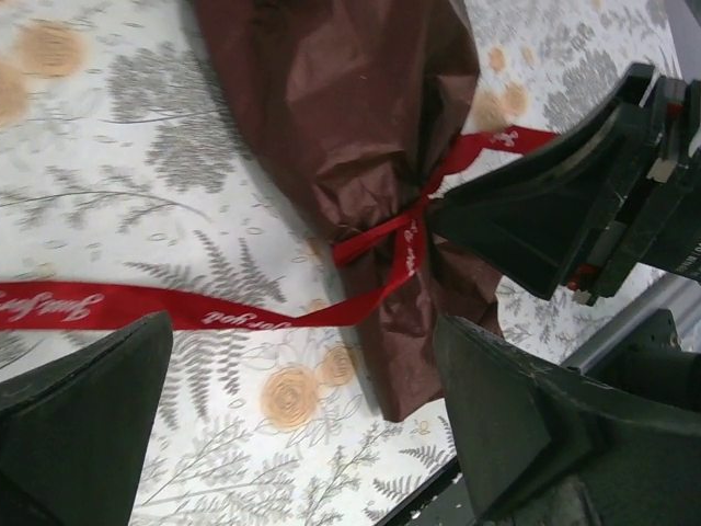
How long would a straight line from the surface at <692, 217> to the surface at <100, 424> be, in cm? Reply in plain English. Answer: A string stretched from the surface at <692, 217> to the surface at <100, 424> would measure 23.4 centimeters.
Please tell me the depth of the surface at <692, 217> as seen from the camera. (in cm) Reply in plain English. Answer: The range from the camera to the surface at <692, 217> is 21.0 centimeters.
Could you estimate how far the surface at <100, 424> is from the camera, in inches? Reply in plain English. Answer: The depth of the surface at <100, 424> is 3.7 inches.
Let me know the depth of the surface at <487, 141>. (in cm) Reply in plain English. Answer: The distance between the lens and the surface at <487, 141> is 40.4 centimeters.
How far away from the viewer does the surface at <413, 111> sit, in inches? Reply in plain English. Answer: The surface at <413, 111> is at a depth of 10.7 inches.
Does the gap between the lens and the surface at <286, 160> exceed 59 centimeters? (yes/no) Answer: No
